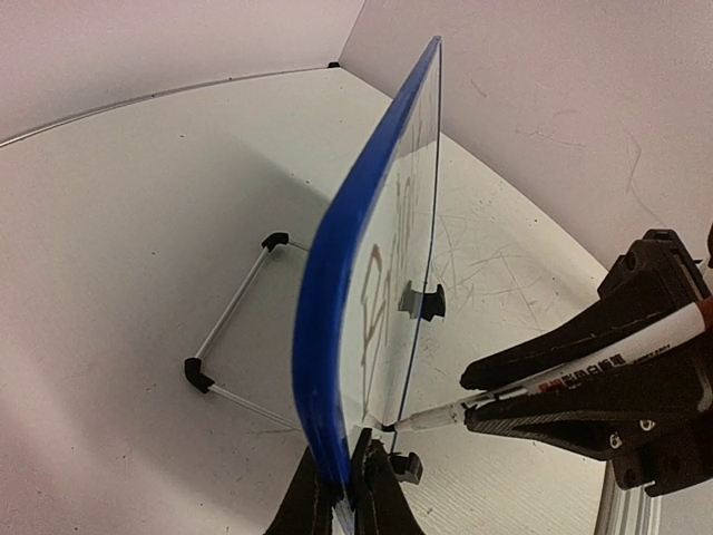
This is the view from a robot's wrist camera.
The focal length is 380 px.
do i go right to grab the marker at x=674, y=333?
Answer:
yes
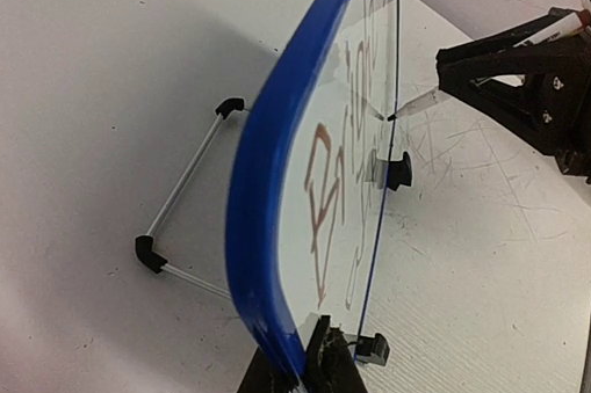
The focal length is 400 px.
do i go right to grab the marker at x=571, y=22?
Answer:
yes
